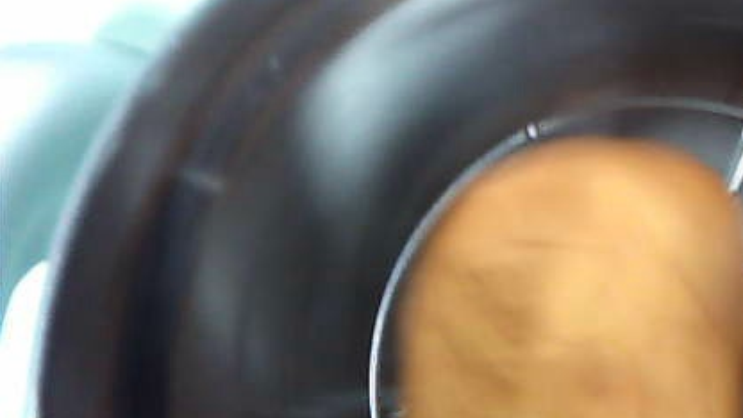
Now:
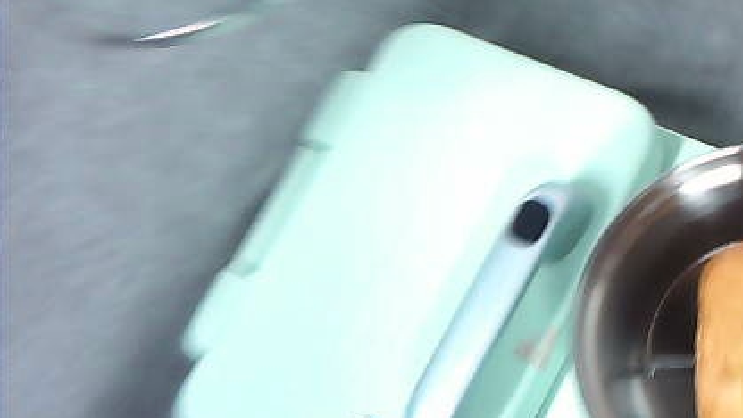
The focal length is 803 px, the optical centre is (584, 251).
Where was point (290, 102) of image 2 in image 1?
out of view
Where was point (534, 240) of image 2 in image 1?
out of view
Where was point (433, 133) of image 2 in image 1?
out of view
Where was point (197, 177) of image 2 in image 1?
out of view
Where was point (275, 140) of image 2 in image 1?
out of view
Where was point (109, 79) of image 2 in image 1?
out of view
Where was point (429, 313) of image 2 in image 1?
out of view
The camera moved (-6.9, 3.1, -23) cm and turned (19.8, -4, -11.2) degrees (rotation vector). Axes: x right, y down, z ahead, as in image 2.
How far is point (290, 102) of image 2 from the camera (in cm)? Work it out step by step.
In image 1: out of view, so can't triangulate
Depth ~ 54.2 cm
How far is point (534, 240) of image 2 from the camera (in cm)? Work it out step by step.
In image 1: out of view, so can't triangulate
Depth ~ 34.4 cm
